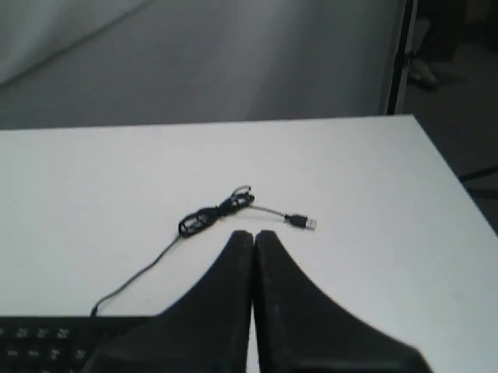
**Question:** How should the jaws travel relative to themselves to get to the keyboard at [36, 345]? (in meters) Count right and down and forward as positive.
**Answer:** [-0.18, 0.18, 0.16]

